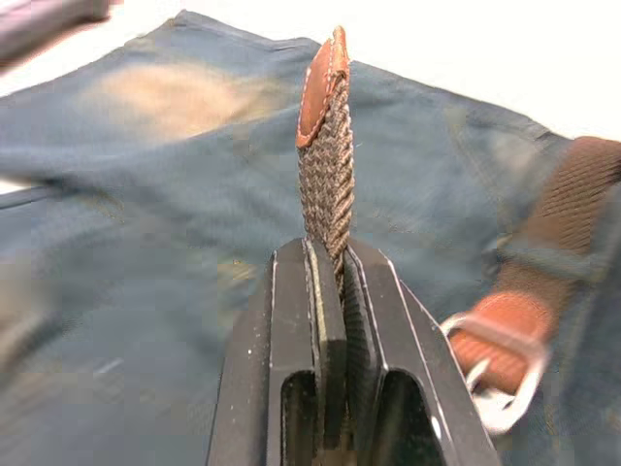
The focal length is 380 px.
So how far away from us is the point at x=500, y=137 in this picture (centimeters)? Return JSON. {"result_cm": 28.1}
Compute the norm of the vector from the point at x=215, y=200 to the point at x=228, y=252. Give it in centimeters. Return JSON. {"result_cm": 3.8}
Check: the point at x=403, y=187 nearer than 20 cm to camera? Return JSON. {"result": false}
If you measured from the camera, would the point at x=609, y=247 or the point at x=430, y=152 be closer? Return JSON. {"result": "point at x=609, y=247"}
